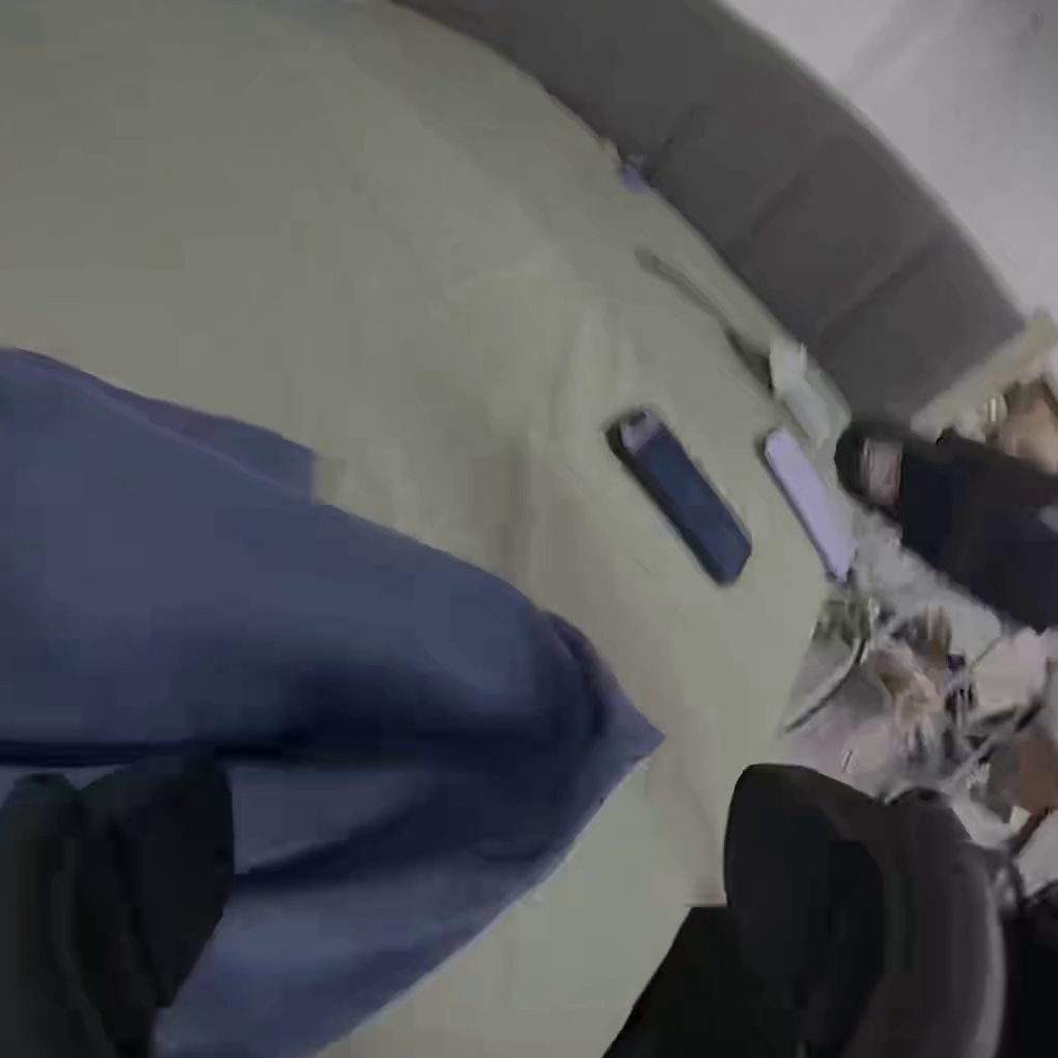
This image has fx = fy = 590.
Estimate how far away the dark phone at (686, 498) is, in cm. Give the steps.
Actual span ≈ 14.7 cm
Edge pixels: (623, 416), (741, 569)
Apparent span = √((741 − 623)² + (569 − 416)²) = 193 px
Distance = focal length × actual span ÷ apparent span = 590 × 14.7 ÷ 193 = 44.9 cm
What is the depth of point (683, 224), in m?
0.695
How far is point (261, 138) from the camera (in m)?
0.386
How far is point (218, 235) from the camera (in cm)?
31.8
